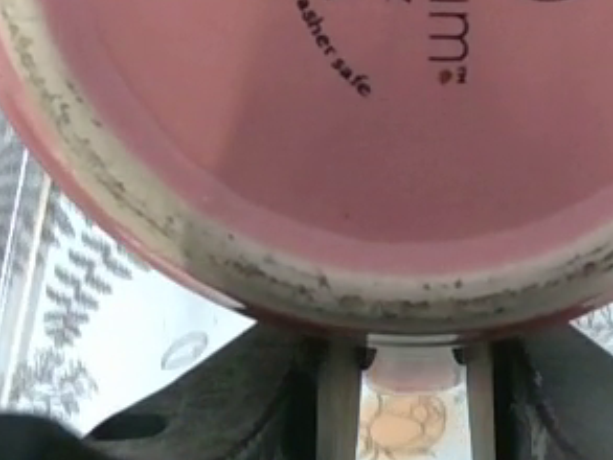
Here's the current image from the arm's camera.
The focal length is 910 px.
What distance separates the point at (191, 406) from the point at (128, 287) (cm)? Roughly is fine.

Estimated: 13 centimeters.

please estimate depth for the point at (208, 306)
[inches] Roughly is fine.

It's about 8 inches away.

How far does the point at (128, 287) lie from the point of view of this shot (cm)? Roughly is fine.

It's about 21 centimeters away.

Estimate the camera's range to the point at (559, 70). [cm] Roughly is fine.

It's 8 centimeters away.

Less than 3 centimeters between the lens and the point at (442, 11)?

no

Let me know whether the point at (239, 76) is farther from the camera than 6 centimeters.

yes

